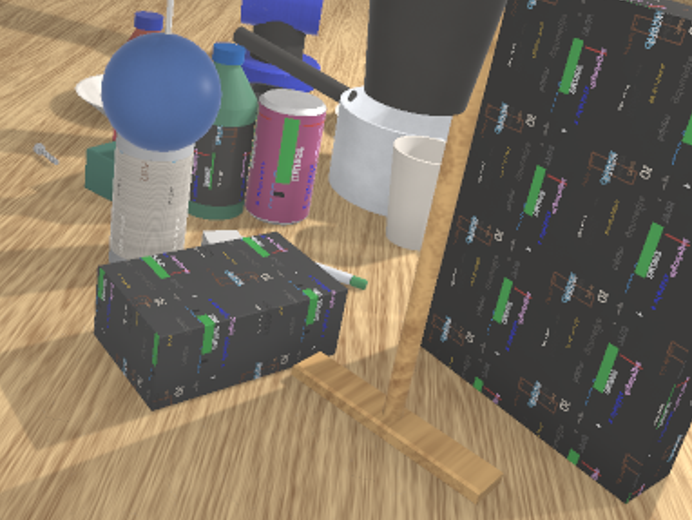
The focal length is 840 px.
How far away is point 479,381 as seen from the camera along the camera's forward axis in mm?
641

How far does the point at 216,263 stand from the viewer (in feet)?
2.038

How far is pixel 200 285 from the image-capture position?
0.591 m

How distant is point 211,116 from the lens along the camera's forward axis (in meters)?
0.292

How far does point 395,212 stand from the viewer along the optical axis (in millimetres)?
819

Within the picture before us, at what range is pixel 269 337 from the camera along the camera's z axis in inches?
23.42

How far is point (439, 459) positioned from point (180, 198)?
29.3cm

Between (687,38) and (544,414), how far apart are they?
0.271m

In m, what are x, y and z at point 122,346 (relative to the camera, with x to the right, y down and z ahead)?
(-0.155, 0.060, 0.579)

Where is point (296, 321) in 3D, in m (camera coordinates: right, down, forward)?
(-0.036, 0.044, 0.605)

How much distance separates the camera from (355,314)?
0.708 metres

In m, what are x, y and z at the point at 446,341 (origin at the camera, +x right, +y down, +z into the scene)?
(0.078, 0.063, 0.659)

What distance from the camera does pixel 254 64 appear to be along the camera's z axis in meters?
1.178

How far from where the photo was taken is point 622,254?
52.6cm
